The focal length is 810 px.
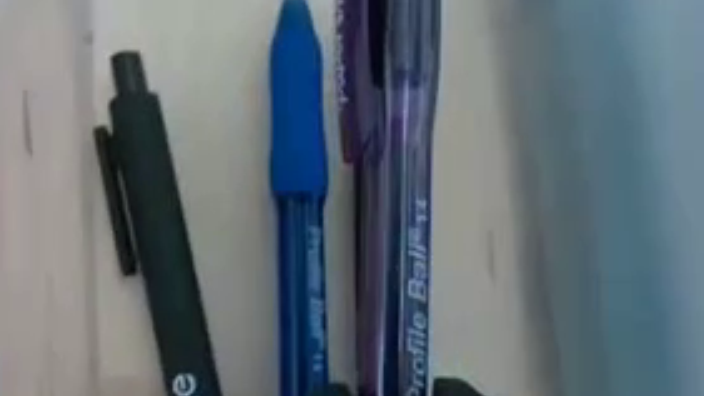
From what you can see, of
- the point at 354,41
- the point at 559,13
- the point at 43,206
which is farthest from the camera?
the point at 559,13

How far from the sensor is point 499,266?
0.15 metres

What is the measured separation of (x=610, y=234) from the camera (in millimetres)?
151

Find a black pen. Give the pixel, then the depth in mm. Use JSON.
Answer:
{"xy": [166, 294], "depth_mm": 134}

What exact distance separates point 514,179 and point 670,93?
0.098 feet

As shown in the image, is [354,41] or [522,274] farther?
[522,274]

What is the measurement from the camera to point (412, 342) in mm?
98

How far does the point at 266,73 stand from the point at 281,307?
0.151 ft

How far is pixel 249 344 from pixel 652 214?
7.3 centimetres

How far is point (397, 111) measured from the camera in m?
0.10

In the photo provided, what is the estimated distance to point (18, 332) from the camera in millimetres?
132

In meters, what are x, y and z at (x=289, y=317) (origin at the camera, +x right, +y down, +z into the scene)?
(-0.010, 0.020, 0.131)

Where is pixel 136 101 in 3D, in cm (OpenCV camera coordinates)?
(-3.8, -1.7, 14.3)

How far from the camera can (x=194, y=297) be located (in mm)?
135

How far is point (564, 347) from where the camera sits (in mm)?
150

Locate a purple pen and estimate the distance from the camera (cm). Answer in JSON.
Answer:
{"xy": [392, 184], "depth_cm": 10.2}

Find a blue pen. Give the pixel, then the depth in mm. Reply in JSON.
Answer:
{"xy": [299, 206], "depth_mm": 137}

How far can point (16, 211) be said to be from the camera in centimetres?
13.7
